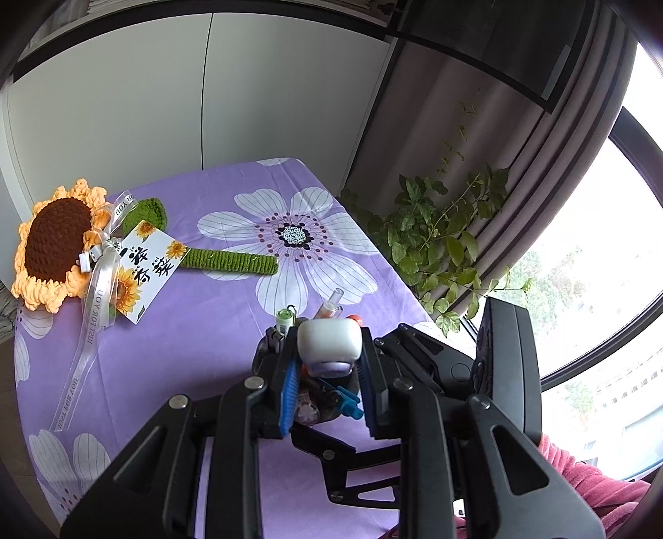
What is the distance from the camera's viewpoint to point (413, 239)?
1.965 ft

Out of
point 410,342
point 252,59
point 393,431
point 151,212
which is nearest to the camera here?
point 393,431

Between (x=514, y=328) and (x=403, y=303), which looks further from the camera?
(x=403, y=303)

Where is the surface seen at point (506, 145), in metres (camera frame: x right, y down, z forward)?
(0.450, -0.324, 0.484)

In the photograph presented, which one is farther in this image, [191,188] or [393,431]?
[191,188]

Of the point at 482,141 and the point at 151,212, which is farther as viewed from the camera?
the point at 482,141

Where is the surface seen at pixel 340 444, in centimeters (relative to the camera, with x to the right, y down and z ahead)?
(0.5, 10.3, 12.6)

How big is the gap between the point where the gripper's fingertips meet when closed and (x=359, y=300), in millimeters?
188

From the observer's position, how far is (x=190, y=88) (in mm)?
389

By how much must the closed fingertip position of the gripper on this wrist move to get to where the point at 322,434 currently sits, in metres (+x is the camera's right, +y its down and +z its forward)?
(-0.006, 0.064, 0.000)

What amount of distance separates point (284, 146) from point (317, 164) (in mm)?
157

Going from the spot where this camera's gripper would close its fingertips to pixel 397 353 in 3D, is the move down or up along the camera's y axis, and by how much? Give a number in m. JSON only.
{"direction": "down", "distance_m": 0.027}

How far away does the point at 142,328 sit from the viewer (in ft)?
0.700

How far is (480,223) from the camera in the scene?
2.025 ft

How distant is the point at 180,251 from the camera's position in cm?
25.2

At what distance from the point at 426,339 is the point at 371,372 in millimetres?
122

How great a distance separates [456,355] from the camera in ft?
0.567

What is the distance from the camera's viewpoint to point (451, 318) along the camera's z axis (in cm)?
54.1

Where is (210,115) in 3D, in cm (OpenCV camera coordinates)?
(-29.4, -37.6, 47.7)

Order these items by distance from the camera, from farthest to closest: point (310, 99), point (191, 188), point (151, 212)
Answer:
point (310, 99)
point (191, 188)
point (151, 212)

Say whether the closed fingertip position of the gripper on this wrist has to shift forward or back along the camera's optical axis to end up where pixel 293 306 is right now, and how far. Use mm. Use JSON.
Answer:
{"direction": "forward", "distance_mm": 154}

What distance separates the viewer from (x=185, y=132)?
471 millimetres

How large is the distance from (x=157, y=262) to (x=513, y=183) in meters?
0.759

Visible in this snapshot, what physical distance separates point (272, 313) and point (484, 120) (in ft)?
2.209

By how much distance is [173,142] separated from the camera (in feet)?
1.542

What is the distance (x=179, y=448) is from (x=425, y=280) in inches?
26.47

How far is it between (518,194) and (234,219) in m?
0.654
